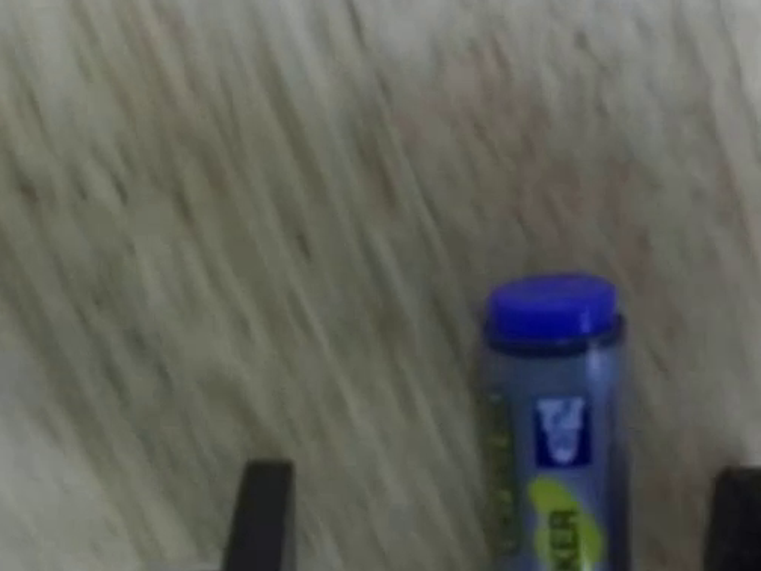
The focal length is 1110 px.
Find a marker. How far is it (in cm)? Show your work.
Position in the image: (556, 330)
Edge pixels: (491, 520), (625, 517)
Apparent span = √((625 − 491)² + (520 − 517)²) = 134 px
Physical span ≈ 1.8 cm
Depth = focal length × physical span ÷ apparent span = 1110 × 1.8 ÷ 134 = 14.9 cm
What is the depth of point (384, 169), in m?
0.151
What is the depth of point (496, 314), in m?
0.146
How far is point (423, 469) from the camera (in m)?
0.164
